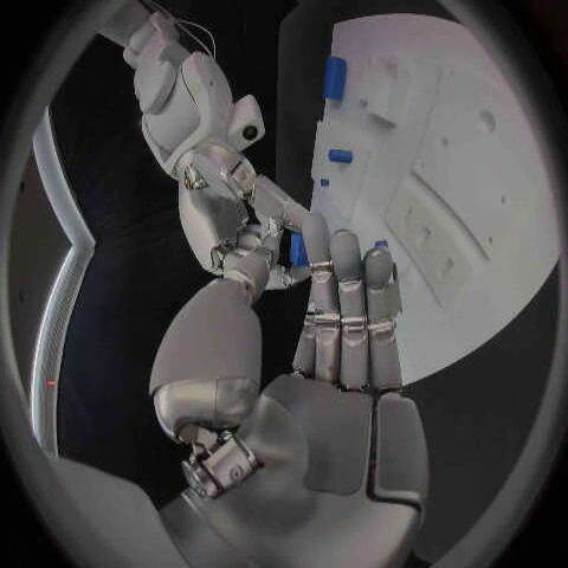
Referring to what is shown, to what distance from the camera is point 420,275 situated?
15.2 cm

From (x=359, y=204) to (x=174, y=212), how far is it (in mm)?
1295

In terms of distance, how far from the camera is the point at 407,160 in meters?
0.130

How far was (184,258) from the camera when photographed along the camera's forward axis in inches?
32.30

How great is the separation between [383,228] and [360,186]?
66 millimetres

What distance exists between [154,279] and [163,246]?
8.47 inches

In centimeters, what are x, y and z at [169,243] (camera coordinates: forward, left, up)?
(87.0, 75.6, 21.0)

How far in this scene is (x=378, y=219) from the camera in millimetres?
202

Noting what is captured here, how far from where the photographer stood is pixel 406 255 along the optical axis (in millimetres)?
167

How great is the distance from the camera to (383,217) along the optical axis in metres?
0.190

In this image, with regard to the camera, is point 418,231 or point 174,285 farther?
point 174,285

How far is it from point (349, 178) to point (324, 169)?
0.079 m

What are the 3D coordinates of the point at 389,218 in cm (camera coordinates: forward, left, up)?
(17.7, -13.3, 6.8)

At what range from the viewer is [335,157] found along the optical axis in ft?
0.648

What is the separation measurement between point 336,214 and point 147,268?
106.1cm

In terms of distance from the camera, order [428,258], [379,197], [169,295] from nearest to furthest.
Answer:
1. [428,258]
2. [379,197]
3. [169,295]

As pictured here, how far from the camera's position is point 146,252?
0.822m

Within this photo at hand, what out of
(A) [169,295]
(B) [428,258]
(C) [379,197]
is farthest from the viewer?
(A) [169,295]

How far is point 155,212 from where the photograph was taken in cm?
101.2

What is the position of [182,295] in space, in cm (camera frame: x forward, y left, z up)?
(71.0, 52.0, -4.6)

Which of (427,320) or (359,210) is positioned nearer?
(427,320)

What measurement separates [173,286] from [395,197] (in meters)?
0.929
